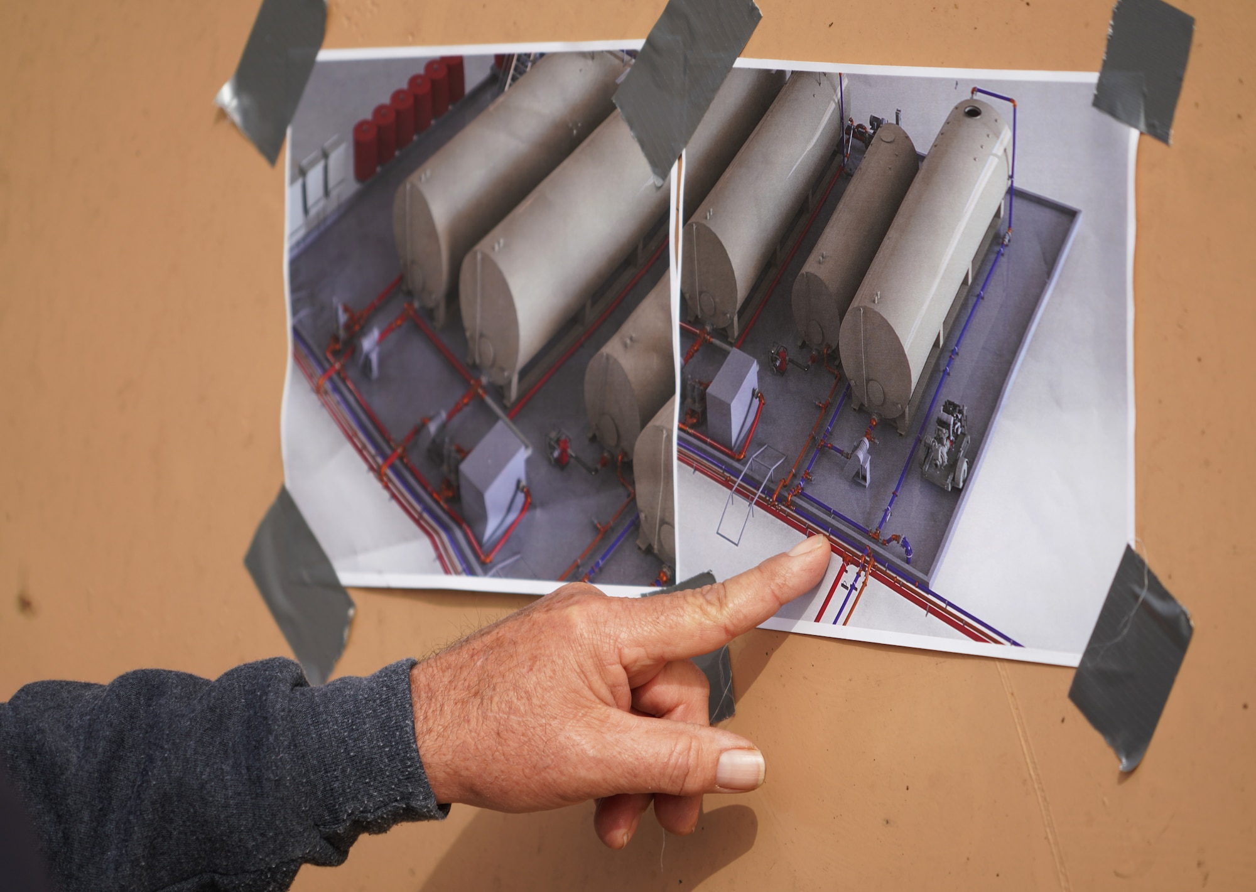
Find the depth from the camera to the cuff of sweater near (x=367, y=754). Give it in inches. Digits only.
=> 23.8
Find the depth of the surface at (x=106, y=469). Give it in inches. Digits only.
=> 33.6
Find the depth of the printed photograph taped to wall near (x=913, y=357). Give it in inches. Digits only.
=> 24.3
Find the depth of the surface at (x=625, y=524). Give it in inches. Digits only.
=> 27.2
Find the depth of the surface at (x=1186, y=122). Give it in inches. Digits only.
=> 24.2
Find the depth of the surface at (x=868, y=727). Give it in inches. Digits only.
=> 24.7
